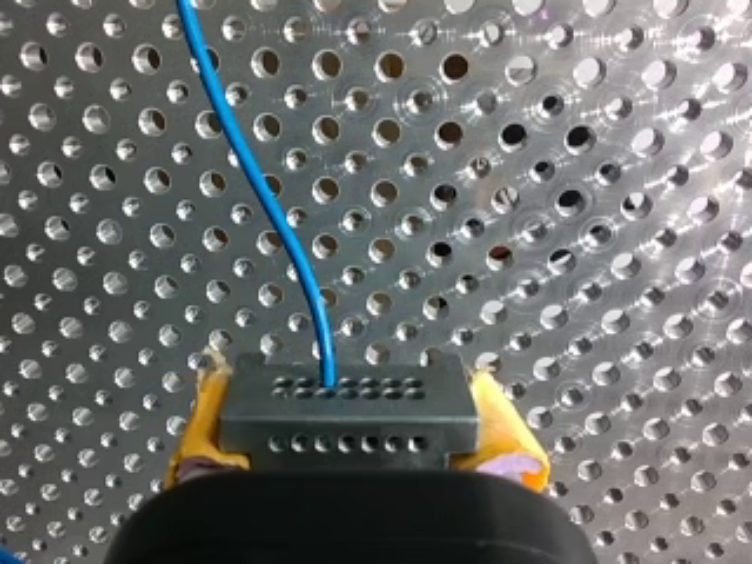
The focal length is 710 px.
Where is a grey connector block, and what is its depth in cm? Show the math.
Location: (393, 419)
Endpoints: (224, 412), (475, 412)
Apparent span = 475 - 224 = 251 px
Physical span ~ 4.0 cm
Distance = focal length * physical span / apparent span = 710 * 4.0 / 251 = 11.3 cm
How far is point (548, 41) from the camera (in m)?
0.214
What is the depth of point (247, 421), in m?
0.112
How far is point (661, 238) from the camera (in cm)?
23.0
